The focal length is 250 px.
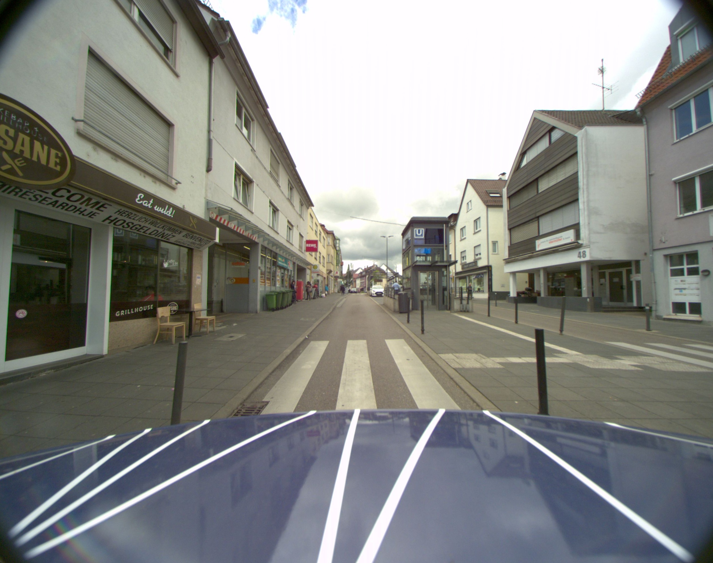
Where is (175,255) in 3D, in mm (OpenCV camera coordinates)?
(-5196, -822, 7124)

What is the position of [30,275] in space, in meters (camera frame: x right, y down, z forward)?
(-8.98, -0.24, 6.87)

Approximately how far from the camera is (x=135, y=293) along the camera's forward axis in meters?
6.94

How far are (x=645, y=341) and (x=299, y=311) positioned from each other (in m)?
13.8

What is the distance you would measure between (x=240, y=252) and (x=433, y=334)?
36.8 ft

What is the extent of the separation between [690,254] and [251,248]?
1789cm

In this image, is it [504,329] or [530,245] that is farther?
[530,245]

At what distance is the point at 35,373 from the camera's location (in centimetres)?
394

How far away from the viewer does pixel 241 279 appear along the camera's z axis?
477 inches

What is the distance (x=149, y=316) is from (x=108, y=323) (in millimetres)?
916

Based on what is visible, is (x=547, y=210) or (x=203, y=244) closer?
(x=203, y=244)

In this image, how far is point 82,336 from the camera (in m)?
4.60

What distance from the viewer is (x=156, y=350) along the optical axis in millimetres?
5820

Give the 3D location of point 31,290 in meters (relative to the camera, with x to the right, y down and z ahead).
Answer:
(-9.04, 0.18, 6.94)

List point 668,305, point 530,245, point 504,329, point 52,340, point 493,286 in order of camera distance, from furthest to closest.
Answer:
point 493,286 > point 530,245 > point 668,305 > point 504,329 > point 52,340

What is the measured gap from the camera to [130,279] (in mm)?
6948

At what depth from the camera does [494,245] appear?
24.5 meters

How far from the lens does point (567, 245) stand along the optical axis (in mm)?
14952

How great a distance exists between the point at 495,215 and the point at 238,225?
23.7 m

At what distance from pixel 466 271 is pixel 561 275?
30.1 feet

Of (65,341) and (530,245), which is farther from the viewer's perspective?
(530,245)

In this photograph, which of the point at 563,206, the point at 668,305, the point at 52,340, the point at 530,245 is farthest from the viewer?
the point at 530,245

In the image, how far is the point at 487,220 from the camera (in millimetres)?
24591
